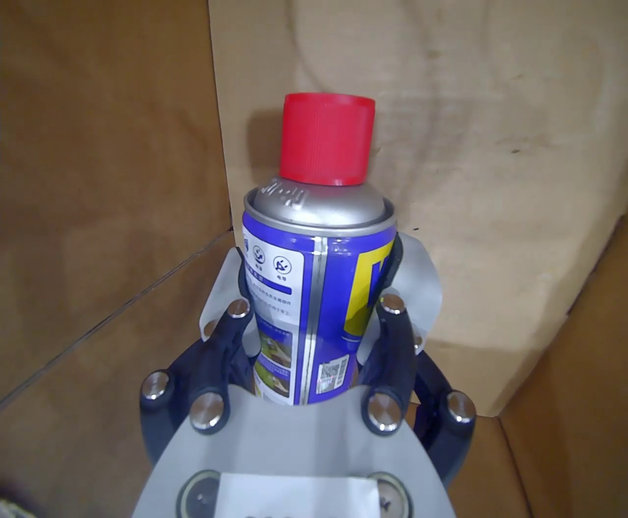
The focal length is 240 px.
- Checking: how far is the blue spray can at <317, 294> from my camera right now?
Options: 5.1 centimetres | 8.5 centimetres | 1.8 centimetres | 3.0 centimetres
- 8.5 centimetres
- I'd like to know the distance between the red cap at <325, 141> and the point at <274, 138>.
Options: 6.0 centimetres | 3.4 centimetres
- 6.0 centimetres
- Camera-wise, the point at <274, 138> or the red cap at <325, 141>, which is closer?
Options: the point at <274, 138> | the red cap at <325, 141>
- the red cap at <325, 141>
